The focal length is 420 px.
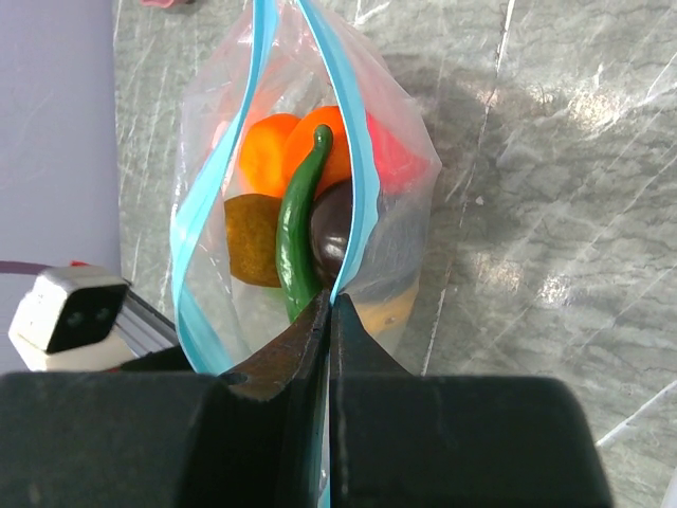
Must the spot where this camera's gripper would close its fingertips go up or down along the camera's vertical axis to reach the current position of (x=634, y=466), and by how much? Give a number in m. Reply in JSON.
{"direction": "down", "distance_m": 0.101}

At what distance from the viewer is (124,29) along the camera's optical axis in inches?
19.70

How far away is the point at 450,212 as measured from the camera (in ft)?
0.90

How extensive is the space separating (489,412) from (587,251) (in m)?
0.23

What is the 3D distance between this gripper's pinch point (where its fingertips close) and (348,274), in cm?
1.2

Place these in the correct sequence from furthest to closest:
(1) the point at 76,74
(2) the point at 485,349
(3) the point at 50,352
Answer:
(1) the point at 76,74, (2) the point at 485,349, (3) the point at 50,352

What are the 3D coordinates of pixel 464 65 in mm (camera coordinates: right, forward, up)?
(72, 252, 114)

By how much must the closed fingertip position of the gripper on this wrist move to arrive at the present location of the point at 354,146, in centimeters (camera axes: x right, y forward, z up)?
(0.8, -0.7, 5.4)

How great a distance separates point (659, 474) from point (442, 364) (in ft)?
0.43

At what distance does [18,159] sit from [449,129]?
532 millimetres

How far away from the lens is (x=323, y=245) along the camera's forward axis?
0.21 metres

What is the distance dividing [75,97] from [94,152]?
0.07m

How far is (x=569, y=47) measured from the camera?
216 millimetres

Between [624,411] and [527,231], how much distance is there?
0.11 m

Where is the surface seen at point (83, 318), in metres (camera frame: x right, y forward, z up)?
(-0.147, 0.229, -0.037)

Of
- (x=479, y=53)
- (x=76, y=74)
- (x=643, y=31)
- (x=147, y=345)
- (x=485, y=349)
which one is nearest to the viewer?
(x=643, y=31)

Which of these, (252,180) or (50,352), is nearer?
(50,352)

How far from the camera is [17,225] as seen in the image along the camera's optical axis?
52.8 centimetres

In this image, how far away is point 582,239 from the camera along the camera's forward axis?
228 mm

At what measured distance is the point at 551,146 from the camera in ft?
0.75

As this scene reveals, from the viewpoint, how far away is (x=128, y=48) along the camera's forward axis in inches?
19.77

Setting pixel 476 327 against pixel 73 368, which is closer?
pixel 73 368

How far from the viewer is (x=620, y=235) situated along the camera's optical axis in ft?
0.71

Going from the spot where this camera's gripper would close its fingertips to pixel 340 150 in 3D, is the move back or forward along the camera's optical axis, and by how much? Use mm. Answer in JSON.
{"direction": "forward", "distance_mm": 73}

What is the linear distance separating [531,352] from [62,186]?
1.963 ft

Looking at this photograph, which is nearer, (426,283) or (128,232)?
(426,283)

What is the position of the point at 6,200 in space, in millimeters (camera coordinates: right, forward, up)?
(-424, 512, 64)
